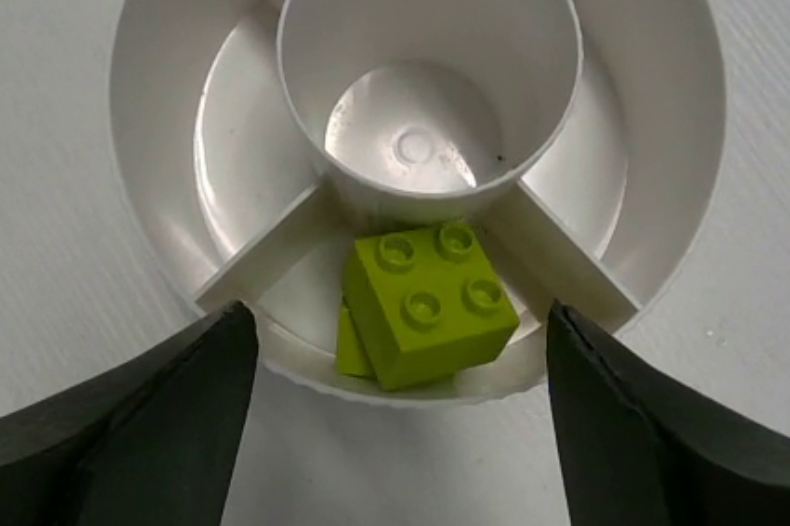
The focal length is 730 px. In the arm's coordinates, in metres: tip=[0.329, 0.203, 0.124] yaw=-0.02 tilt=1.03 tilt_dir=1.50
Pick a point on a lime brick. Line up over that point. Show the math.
Lime brick: at (430, 307)
Spot straight below the gripper: (398, 323)
Gap right in the picture ≈ 0.007 m
Gap up in the picture ≈ 0.004 m
Picture right, in the arm's axes = (cos(yaw), sin(yaw)) = (cos(-0.02), sin(-0.02)) = (1.000, -0.020)
Picture up, in the arm's axes = (-sin(yaw), cos(yaw)) = (0.020, 1.000)
Move = gap right × picture right + gap up × picture up = 0.007 × (1.000, -0.020) + 0.004 × (0.020, 1.000) = (0.007, 0.004) m
Target = tip + move = (0.329, 0.203) + (0.007, 0.004) = (0.336, 0.207) m
Distance to move = √(0.007² + 0.004²) = 0.008 m
Already lined up (within 0.02 m)? 0.008 < 0.02, so yes
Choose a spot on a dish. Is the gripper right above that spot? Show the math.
Dish: at (209, 84)
Spot straight below the gripper: (398, 323)
Gap right in the picture ≈ -0.060 m
Gap up in the picture ≈ 0.079 m
Picture right, in the arm's axes = (cos(yaw), sin(yaw)) = (cos(-0.02), sin(-0.02)) = (1.000, -0.020)
Picture up, in the arm's axes = (-sin(yaw), cos(yaw)) = (0.020, 1.000)
Move = gap right × picture right + gap up × picture up = -0.060 × (1.000, -0.020) + 0.079 × (0.020, 1.000) = (-0.058, 0.080) m
Target = tip + move = (0.329, 0.203) + (-0.058, 0.080) = (0.271, 0.283) m
Distance to move = √((-0.058)² + 0.080²) = 0.099 m
Lined up (within 0.02 m)? 0.099 ≥ 0.02, so no
